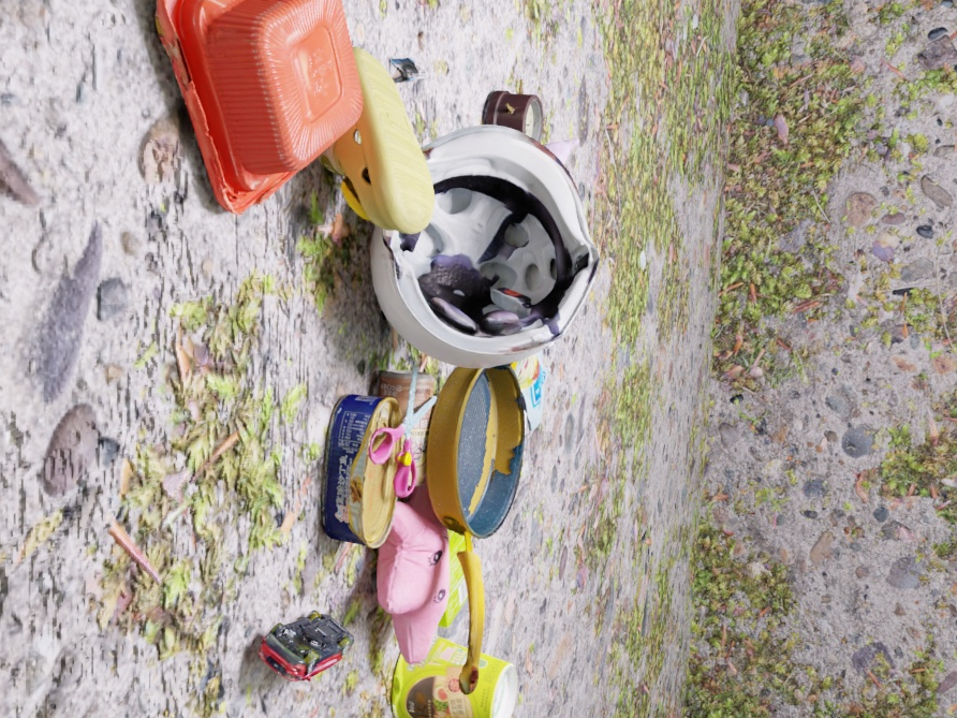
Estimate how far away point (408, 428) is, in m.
0.957
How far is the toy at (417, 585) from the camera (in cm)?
106.2
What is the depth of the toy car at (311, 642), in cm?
89.9
